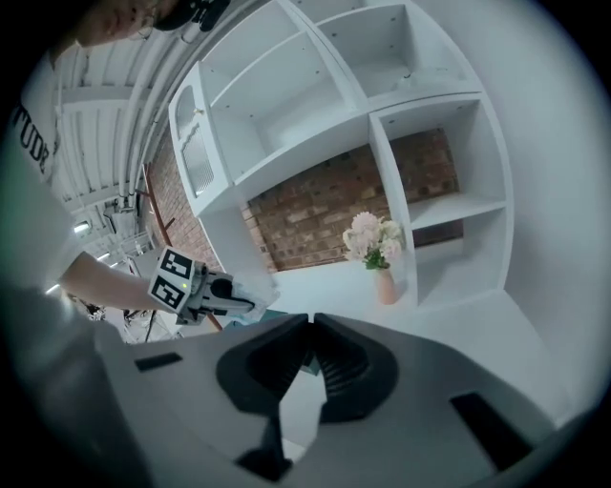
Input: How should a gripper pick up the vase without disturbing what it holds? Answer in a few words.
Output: Grip it gently, keep it upright
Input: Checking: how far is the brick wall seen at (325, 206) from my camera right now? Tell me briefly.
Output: Its depth is about 64.2 centimeters.
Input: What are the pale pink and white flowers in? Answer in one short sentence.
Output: The flowers are in a pinkish vase.
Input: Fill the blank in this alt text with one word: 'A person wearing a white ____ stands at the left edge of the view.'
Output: shirt
